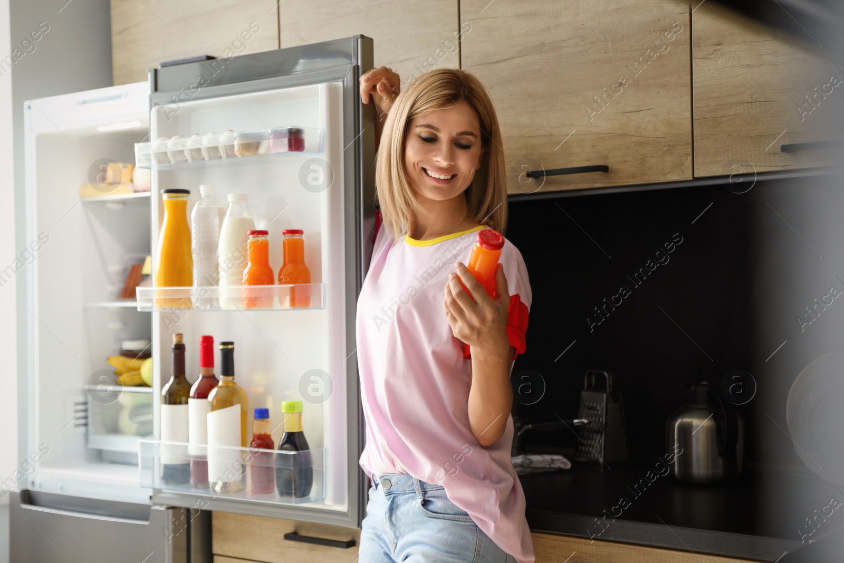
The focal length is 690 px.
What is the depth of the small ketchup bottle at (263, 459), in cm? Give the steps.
Edges: (261, 407), (262, 494)
Real span ~ 16.0 cm
Apparent span = sqrt((262 - 261)**2 + (494 - 407)**2) = 87 px
Distance = focal length * real span / apparent span = 690 * 16.0 / 87 = 126.9 cm
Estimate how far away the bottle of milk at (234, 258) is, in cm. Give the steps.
Edges: (243, 193), (224, 309)
Real span ~ 22.2 cm
Apparent span = sqrt((243 - 224)**2 + (309 - 193)**2) = 118 px
Distance = focal length * real span / apparent span = 690 * 22.2 / 118 = 129.8 cm
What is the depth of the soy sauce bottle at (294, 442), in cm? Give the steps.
Edges: (294, 400), (294, 497)
Real span ~ 17.5 cm
Apparent span = 497 - 400 = 97 px
Distance = focal length * real span / apparent span = 690 * 17.5 / 97 = 124.5 cm
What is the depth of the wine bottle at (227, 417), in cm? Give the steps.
Edges: (227, 341), (227, 493)
Real span ~ 28.7 cm
Apparent span = 493 - 341 = 152 px
Distance = focal length * real span / apparent span = 690 * 28.7 / 152 = 130.3 cm
